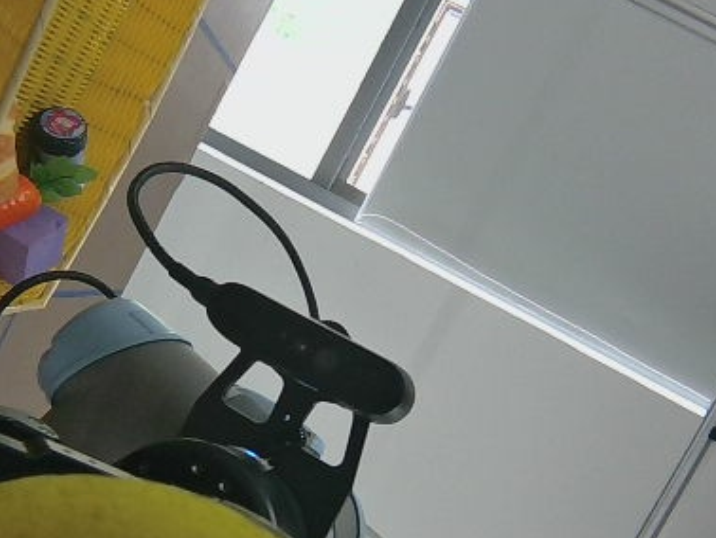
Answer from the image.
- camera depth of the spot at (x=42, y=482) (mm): 133
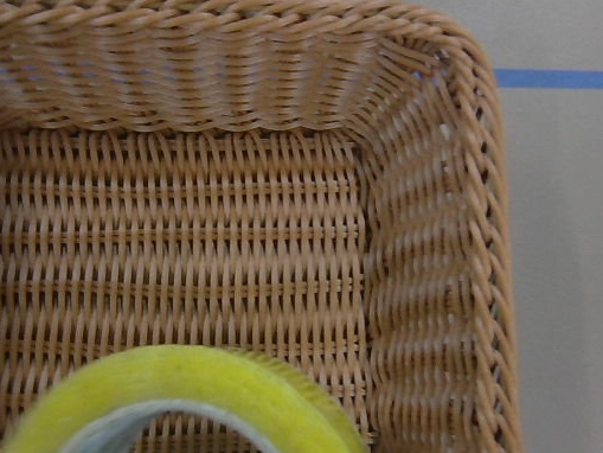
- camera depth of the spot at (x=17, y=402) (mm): 226
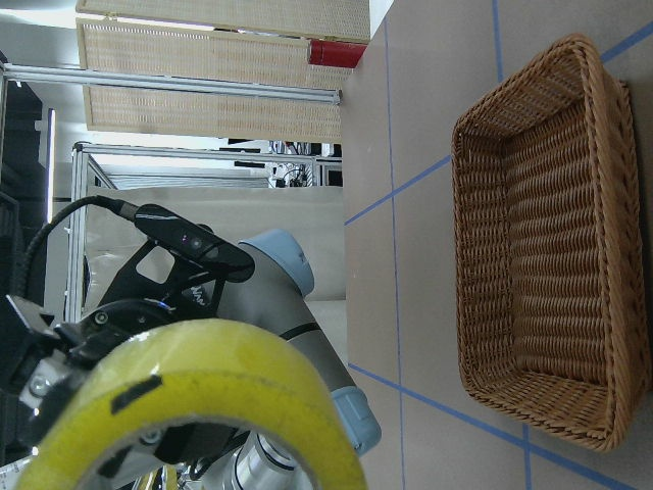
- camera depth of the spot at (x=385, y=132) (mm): 1057
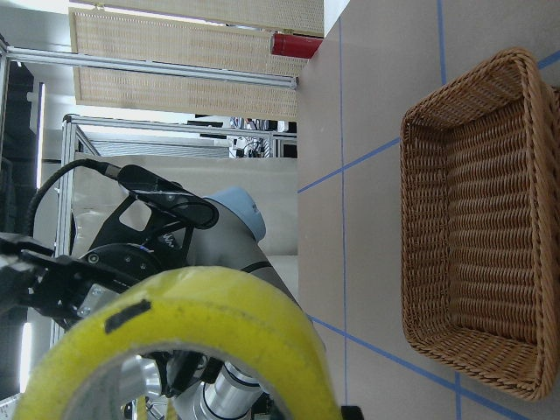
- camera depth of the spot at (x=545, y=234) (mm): 368
